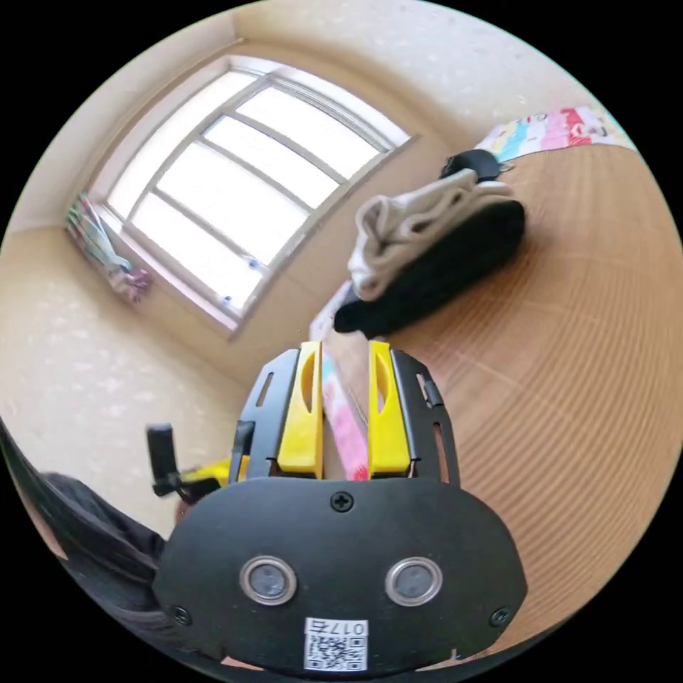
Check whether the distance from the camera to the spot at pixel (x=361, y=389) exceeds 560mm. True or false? False.
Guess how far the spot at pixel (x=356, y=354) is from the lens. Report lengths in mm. 279mm.
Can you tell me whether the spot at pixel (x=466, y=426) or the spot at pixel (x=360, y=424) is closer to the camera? The spot at pixel (x=466, y=426).
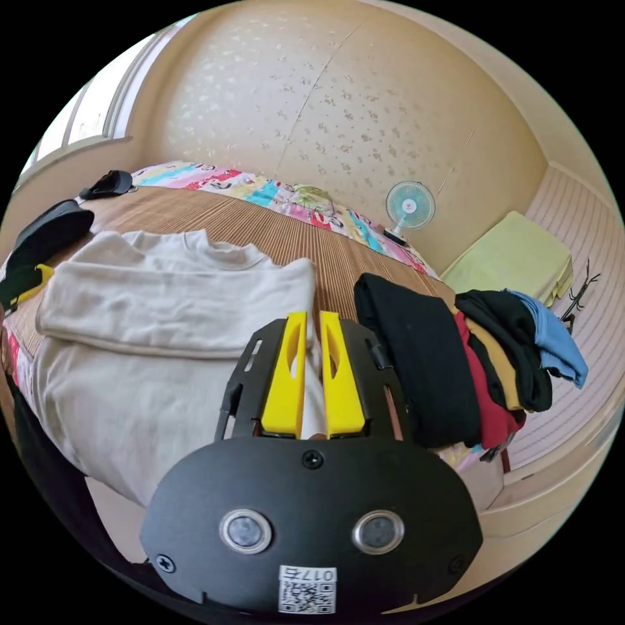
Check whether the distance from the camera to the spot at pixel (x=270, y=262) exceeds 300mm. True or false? True.
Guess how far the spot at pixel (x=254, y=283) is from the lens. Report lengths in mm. 294mm.
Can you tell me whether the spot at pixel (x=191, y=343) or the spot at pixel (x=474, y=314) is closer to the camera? The spot at pixel (x=191, y=343).
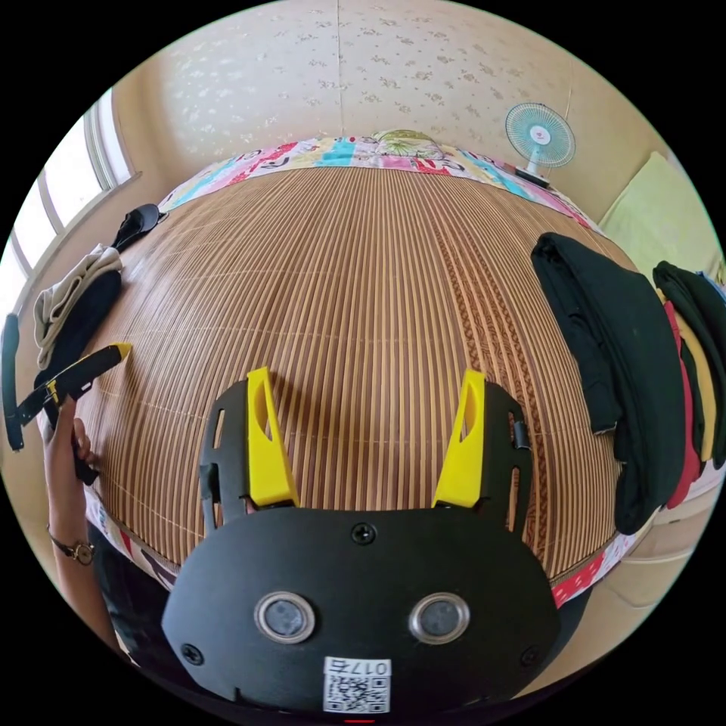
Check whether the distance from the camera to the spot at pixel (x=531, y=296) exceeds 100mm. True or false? True.
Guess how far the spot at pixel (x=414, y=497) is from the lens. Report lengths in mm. 119mm.
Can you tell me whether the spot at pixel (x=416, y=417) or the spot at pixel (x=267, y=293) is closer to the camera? The spot at pixel (x=416, y=417).
